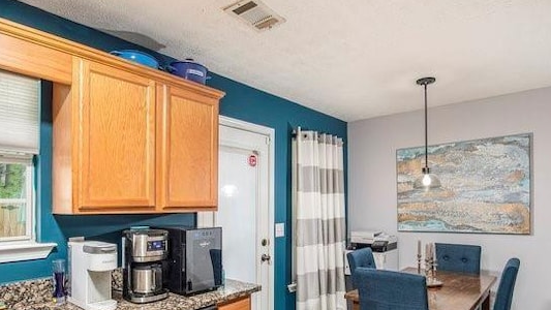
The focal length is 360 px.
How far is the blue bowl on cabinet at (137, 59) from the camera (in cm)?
207.9
